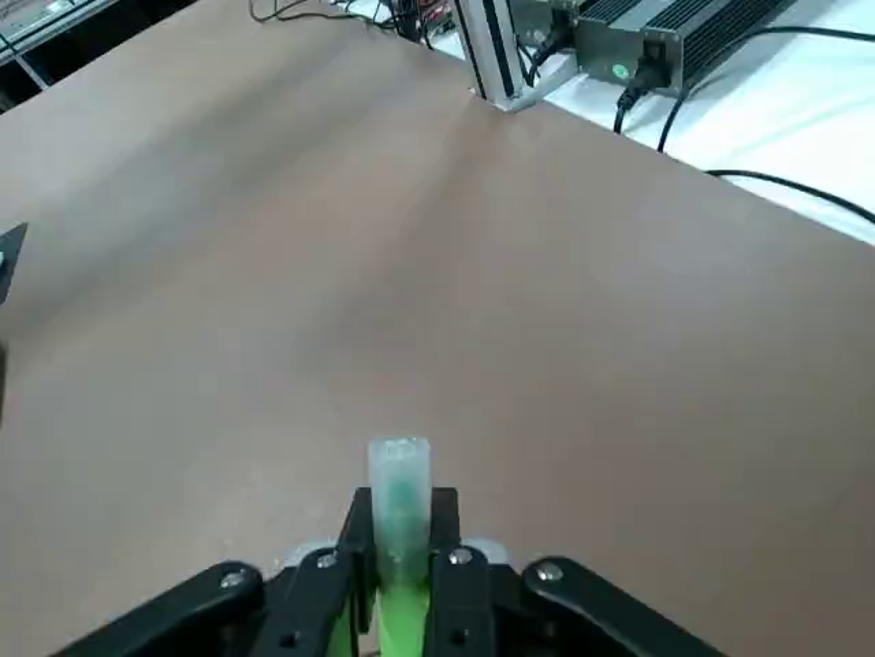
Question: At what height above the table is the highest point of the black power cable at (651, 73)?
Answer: 1 inch

